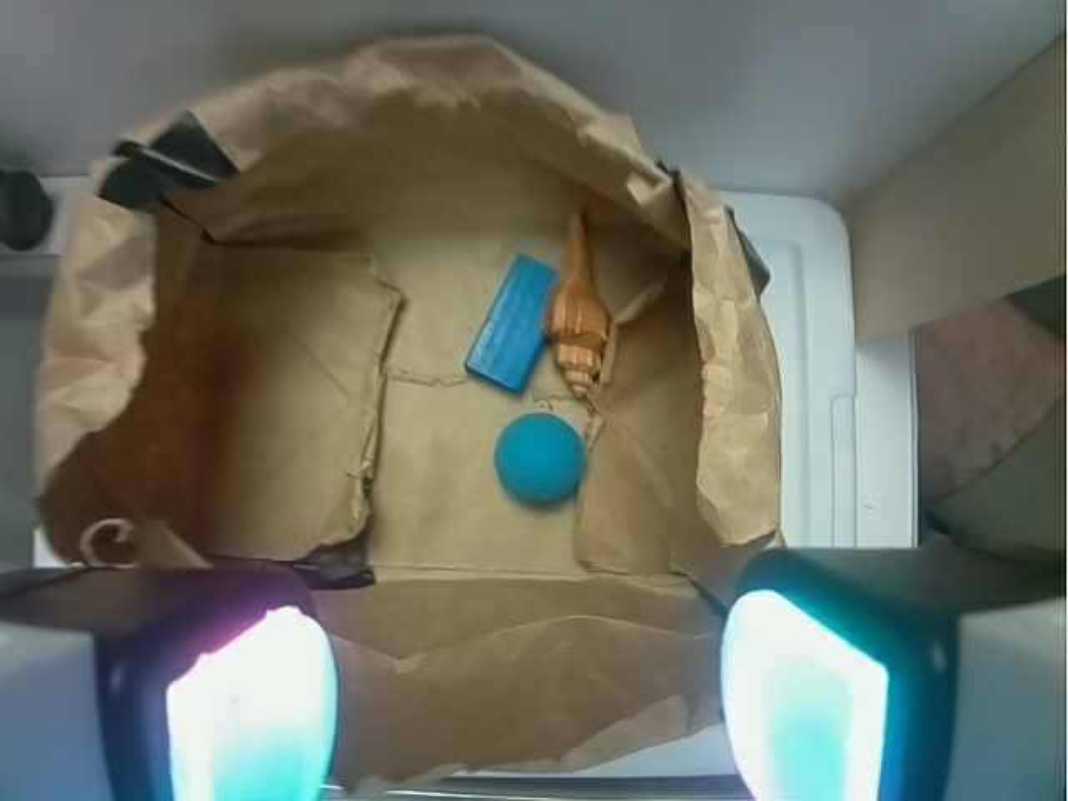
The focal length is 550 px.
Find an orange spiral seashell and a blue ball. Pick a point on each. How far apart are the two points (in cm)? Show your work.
Orange spiral seashell: pixel (578, 311), depth ≈ 24.9 cm
Blue ball: pixel (541, 459), depth ≈ 24.1 cm
Difference across the image ≈ 6.8 cm
Depth difference = 24.9 - 24.1 = 0.8 cm
Total distance = √(difference across the image² + depth difference²) = √(6.8² + 0.8²) = 6.8 cm
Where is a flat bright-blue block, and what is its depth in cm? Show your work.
Position in the image: (509, 346)
Opposite edges: (491, 381), (547, 265)
Size in the image = √((547 - 491)² + (381 - 265)²) = 129 px
Real size ≈ 6.2 cm
Depth = focal length × real size / size in the image = 550 × 6.2 / 129 = 26.4 cm
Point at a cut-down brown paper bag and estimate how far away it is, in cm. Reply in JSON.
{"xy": [252, 418], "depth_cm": 26.8}
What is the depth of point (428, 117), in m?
0.207
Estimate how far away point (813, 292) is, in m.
0.287
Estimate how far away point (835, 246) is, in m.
0.290
